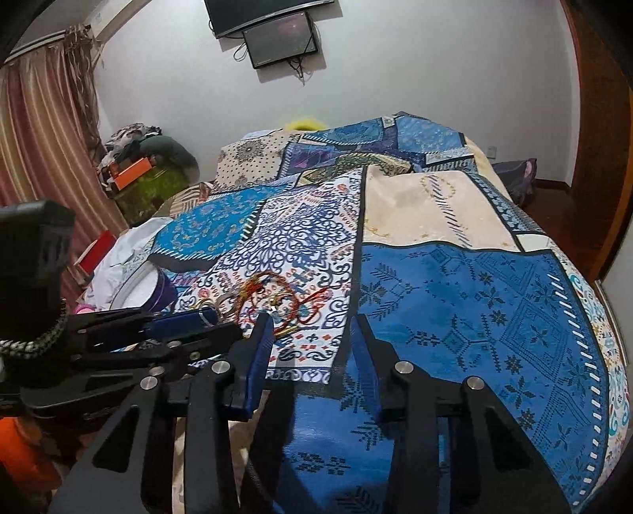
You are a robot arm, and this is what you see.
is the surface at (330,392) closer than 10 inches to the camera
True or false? true
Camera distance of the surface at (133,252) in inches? I'd estimate 28.7 inches.
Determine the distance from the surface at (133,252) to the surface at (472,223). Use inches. That's roughly 37.8 inches.
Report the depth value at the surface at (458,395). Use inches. Maybe 2.4 inches.
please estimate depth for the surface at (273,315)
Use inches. 6.8 inches from the camera.
